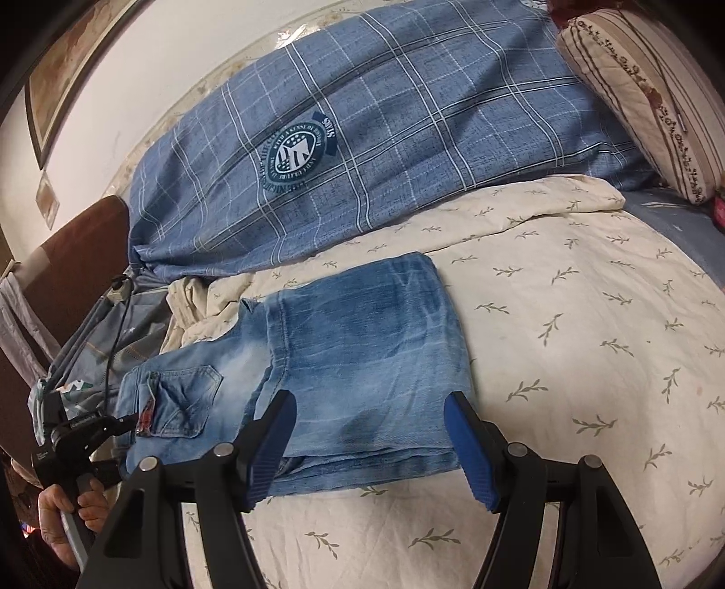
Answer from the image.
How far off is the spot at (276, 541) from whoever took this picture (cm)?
13.8 centimeters

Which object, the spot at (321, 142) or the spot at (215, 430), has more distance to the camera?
the spot at (321, 142)

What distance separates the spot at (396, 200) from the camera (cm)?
36.7 centimeters

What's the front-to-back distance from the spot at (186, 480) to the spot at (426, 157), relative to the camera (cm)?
30.1 centimeters

